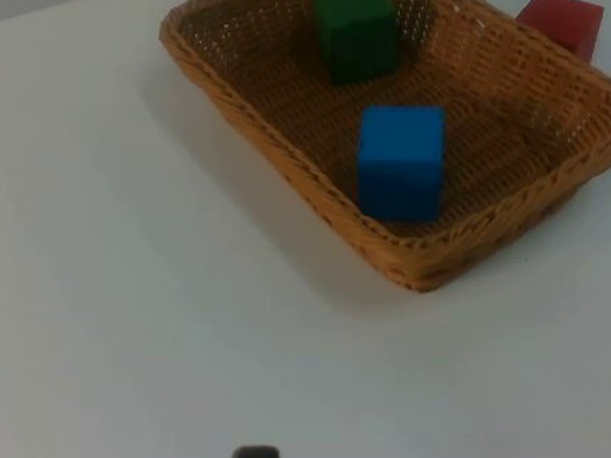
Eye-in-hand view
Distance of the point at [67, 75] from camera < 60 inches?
Yes
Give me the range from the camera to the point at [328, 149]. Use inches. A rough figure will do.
22 inches
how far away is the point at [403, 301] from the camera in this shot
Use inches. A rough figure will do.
19 inches
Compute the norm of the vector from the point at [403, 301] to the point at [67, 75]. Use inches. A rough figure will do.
13 inches
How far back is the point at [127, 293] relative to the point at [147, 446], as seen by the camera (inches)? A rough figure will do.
3 inches
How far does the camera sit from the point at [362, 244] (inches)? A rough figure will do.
18 inches
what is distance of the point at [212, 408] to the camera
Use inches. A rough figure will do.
18 inches
